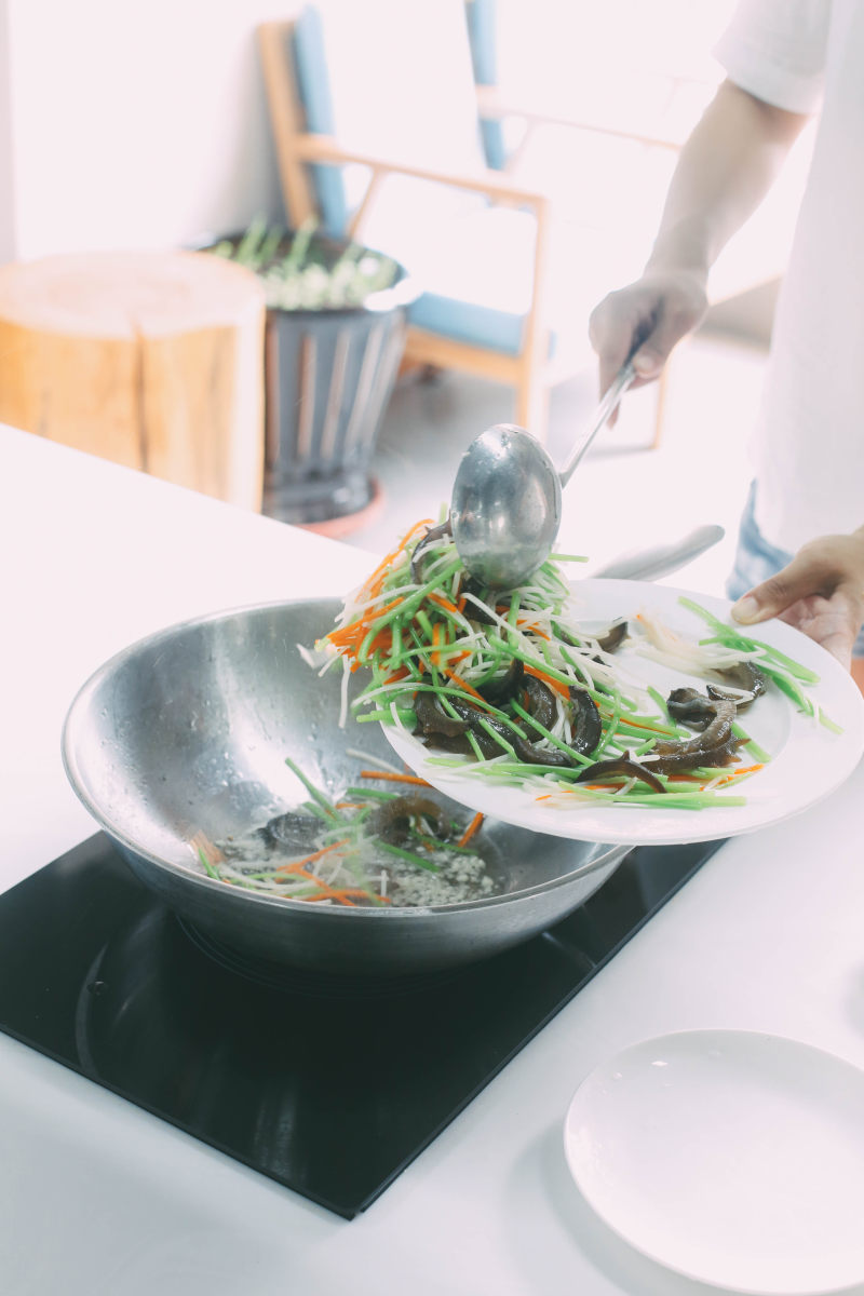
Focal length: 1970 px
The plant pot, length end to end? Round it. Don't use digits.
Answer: forty-three centimetres
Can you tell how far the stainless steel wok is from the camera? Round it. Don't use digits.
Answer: one hundred twenty-four centimetres
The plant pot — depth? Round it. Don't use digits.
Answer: two hundred ninety-three centimetres
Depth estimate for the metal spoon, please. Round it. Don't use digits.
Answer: one hundred thirteen centimetres
